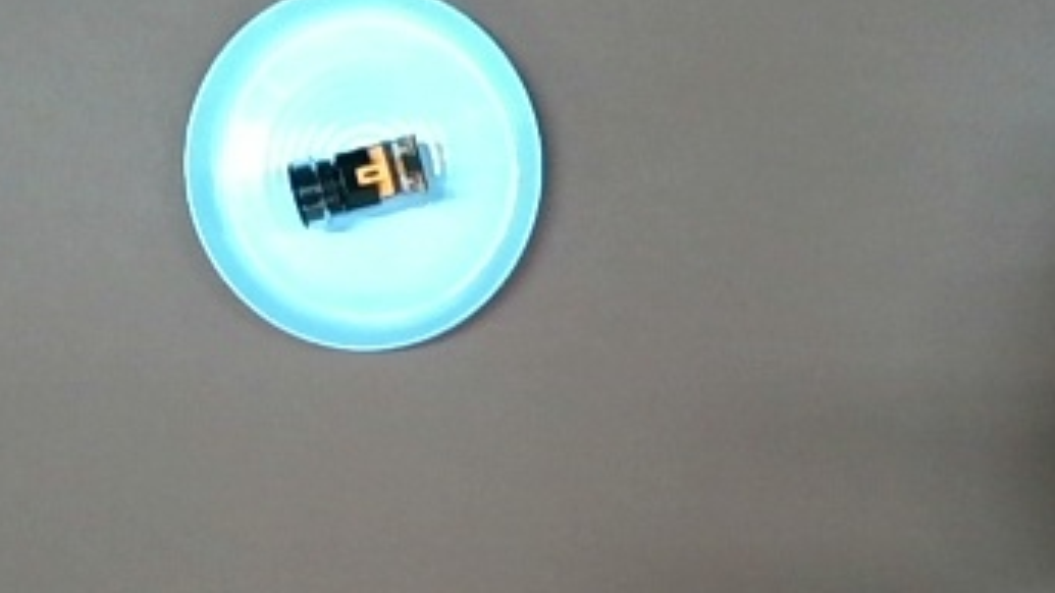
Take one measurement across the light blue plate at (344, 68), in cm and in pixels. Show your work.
True size ~ 18.4 cm
Opposite edges: (185, 166), (539, 166)
Size in pixels = 539 - 185 = 354 px
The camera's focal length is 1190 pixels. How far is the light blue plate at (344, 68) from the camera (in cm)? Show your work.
Distance from the camera = focal length * true size / size in pixels = 1190 * 18.4 / 354 = 61.9 cm
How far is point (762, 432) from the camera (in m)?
0.64
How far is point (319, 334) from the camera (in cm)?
62.7
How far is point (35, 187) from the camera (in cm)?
63.5
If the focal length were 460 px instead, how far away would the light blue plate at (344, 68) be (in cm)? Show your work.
Distance from the camera = focal length * true size / size in pixels = 460 * 18.4 / 354 = 23.9 cm
